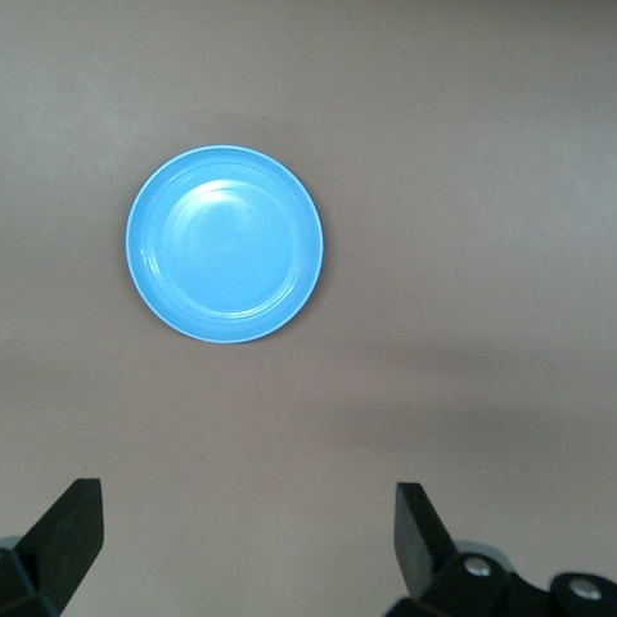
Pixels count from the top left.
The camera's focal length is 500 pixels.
the blue plate @ <224, 234> span across: 19.9 centimetres
distance from camera to the blue plate @ <224, 234>: 51.8 centimetres
